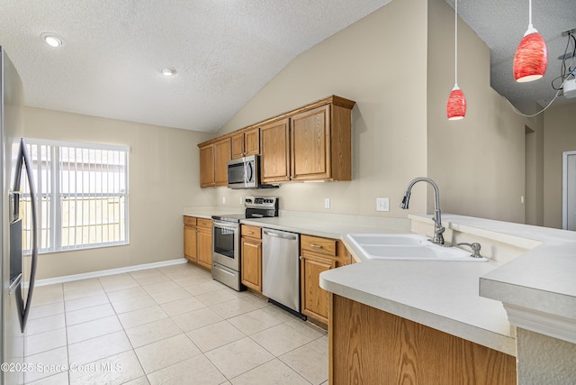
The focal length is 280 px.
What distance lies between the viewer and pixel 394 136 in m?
2.52

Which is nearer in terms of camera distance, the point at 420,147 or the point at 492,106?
the point at 420,147

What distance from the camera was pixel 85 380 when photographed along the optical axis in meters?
1.85

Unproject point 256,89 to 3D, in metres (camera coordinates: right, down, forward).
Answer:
(-0.47, -1.52, 4.11)

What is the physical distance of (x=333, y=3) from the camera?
2613 millimetres

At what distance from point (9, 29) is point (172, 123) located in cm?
231

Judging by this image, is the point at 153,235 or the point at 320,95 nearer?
the point at 320,95

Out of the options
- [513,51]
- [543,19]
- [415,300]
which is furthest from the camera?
[513,51]

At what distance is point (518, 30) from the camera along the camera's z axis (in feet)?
9.55

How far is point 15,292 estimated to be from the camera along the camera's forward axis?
122 cm

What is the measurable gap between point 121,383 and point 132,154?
3.54m

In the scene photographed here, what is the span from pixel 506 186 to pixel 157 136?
17.5ft

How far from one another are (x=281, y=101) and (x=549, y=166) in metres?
5.23

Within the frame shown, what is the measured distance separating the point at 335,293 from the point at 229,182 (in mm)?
3429

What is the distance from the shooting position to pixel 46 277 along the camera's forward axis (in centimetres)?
375

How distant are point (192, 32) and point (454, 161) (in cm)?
294

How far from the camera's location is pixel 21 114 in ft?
4.68

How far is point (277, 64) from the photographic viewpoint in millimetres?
3627

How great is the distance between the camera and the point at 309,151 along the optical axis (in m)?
2.91

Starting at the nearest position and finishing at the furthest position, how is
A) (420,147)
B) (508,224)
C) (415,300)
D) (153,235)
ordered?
(415,300) → (508,224) → (420,147) → (153,235)

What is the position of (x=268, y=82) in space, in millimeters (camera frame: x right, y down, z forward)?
(-277, -1569, 3965)

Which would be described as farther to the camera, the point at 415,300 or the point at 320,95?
the point at 320,95

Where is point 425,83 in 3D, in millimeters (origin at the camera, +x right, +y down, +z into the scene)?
(1152, -914, 2328)
